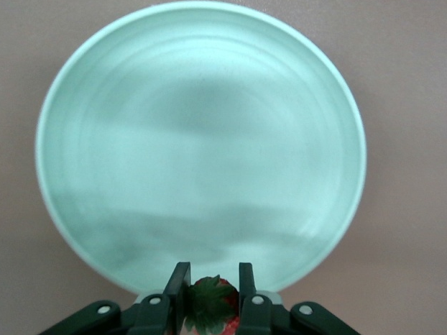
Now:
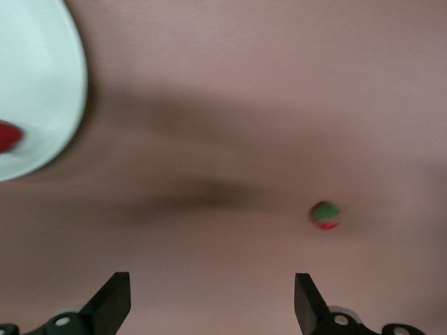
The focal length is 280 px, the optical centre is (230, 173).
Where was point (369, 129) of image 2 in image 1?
out of view
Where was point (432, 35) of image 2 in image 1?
out of view
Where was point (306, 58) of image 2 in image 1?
out of view
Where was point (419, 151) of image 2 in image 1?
out of view
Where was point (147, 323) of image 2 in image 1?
out of view
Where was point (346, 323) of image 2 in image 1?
on the gripper
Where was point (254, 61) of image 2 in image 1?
out of view
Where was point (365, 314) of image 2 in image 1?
out of view
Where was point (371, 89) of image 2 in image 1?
out of view
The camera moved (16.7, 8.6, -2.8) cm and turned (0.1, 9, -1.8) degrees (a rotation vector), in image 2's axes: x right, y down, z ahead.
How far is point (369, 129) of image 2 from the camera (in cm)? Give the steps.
In image 1: out of view, so can't triangulate
Estimated depth ≈ 30.6 cm
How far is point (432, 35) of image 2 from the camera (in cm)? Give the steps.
In image 1: out of view, so can't triangulate
Estimated depth ≈ 27.9 cm
